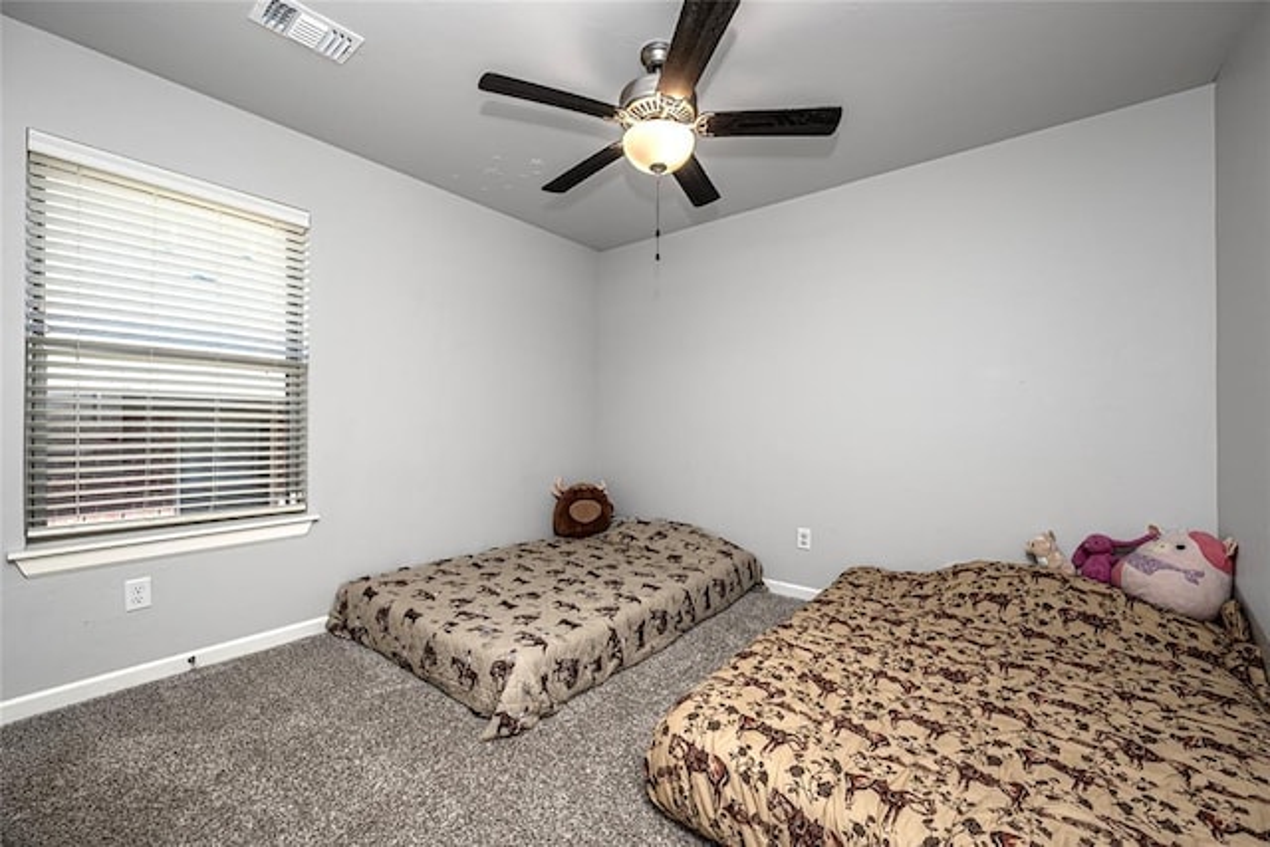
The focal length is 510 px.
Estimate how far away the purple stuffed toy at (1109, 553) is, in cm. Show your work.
Edge pixels: (1153, 526), (1100, 583)
Actual size ≈ 33.1 cm
Size in the image = √((1153 − 1100)² + (583 − 526)²) = 78 px
Distance = focal length × actual size ÷ size in the image = 510 × 33.1 ÷ 78 = 216.4 cm
